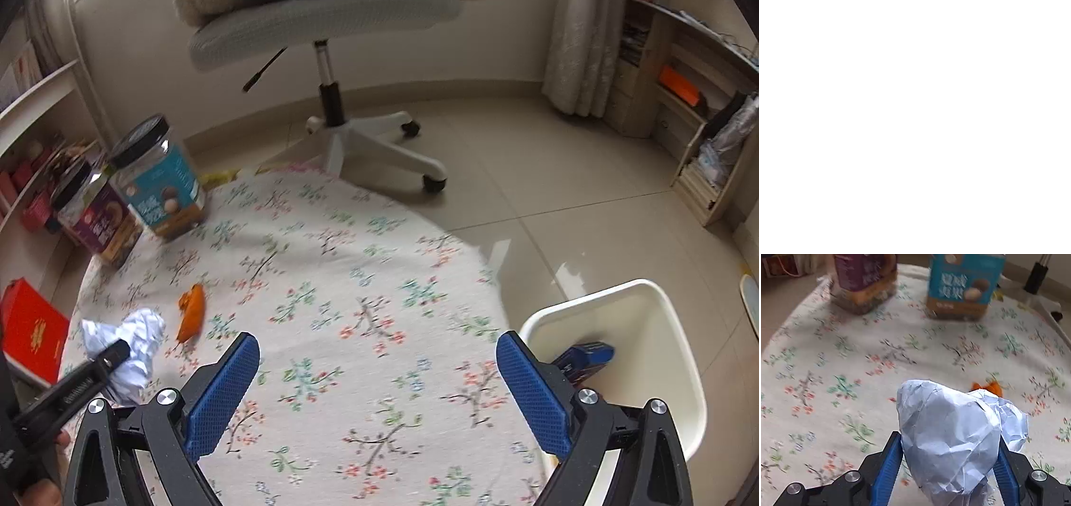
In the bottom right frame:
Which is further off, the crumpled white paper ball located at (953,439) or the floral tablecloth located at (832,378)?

The floral tablecloth.

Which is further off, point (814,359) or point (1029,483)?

Point (814,359).

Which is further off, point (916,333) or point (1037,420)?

Point (916,333).

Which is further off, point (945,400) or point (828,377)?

Point (828,377).

